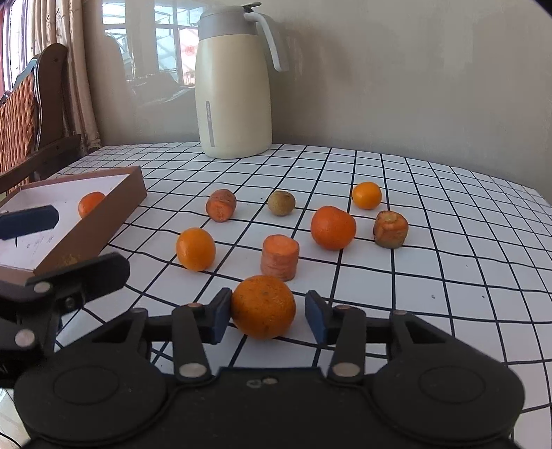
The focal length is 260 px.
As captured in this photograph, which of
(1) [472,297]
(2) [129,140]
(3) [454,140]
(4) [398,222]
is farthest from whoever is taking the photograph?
(2) [129,140]

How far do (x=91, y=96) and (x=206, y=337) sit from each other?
894 mm

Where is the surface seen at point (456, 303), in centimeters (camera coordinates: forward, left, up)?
(16.2, -14.2, -6.0)

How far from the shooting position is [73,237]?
188 mm

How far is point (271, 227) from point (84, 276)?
0.188 meters

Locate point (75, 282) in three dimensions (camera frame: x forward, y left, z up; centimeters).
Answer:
(8.3, 8.3, -2.3)

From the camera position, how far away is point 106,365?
0.160 feet

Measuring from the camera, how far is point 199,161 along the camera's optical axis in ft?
1.439

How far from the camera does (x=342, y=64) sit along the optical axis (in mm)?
408

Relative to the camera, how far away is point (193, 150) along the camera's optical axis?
50.1 centimetres

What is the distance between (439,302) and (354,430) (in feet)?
0.559

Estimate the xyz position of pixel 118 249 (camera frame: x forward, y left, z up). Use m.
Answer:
(0.235, 0.162, -0.025)

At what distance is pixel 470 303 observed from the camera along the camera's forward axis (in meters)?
0.159

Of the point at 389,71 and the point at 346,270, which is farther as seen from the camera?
the point at 389,71

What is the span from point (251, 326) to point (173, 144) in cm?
53.9

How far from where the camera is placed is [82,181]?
320 mm

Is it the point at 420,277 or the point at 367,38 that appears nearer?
the point at 420,277

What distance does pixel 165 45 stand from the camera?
0.477 meters

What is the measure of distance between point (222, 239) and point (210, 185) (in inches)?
5.19

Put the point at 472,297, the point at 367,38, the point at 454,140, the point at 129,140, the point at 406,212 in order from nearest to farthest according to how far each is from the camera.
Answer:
the point at 472,297, the point at 406,212, the point at 367,38, the point at 454,140, the point at 129,140

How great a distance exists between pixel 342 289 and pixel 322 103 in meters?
0.394

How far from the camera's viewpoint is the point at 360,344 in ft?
0.223

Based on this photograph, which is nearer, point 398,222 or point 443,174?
point 398,222
